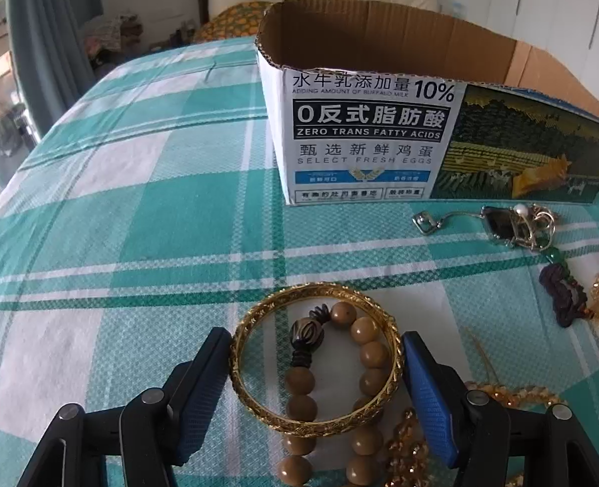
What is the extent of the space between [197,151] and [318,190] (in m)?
0.11

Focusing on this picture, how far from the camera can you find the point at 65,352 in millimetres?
115

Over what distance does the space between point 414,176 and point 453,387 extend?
123mm

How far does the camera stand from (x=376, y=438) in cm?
8.9

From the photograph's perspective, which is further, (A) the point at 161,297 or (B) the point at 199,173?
(B) the point at 199,173

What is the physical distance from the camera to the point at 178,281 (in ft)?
0.47

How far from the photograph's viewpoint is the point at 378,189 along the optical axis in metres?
0.17

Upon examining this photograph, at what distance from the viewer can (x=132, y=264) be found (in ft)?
0.49

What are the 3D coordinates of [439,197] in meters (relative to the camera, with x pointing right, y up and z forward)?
(0.087, 0.029, 0.177)

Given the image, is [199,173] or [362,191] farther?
[199,173]

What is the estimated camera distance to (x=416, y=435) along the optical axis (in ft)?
0.30

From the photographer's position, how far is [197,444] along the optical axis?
69 millimetres

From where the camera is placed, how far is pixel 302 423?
0.300 feet

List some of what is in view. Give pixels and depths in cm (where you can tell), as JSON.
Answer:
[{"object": "gold bangle", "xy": [316, 356]}, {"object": "open cardboard box", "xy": [366, 136], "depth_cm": 14.3}, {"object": "wooden bead bracelet", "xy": [356, 426]}]

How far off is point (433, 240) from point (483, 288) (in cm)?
3.9

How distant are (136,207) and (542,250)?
0.26 meters

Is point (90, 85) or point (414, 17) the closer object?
point (414, 17)

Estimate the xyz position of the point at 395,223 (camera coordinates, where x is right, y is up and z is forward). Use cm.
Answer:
(5.3, 1.2, 16.7)
